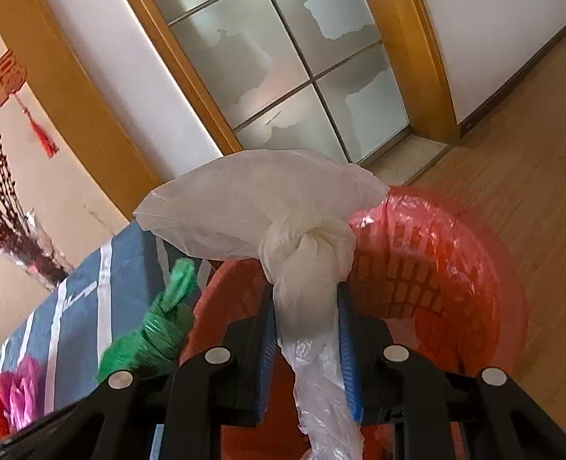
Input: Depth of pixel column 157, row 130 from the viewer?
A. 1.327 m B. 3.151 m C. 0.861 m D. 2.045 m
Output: C
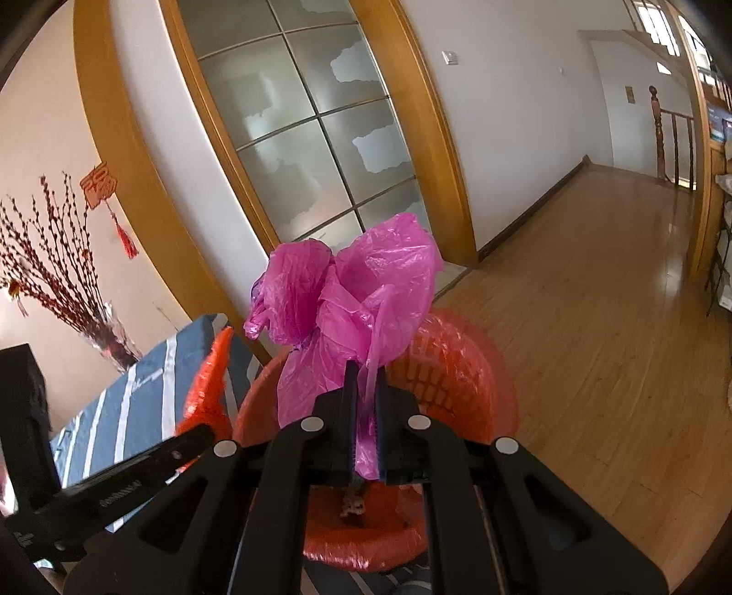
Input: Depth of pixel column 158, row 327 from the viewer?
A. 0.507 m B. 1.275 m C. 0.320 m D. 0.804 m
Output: D
